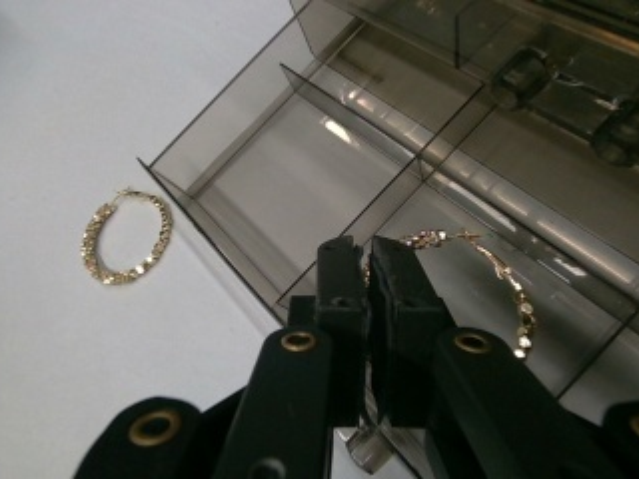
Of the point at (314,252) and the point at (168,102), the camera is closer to the point at (314,252).
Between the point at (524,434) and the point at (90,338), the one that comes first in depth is the point at (524,434).
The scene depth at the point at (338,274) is 86 mm.
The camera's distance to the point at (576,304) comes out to 125 mm.
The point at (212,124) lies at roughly 198 mm from the camera.
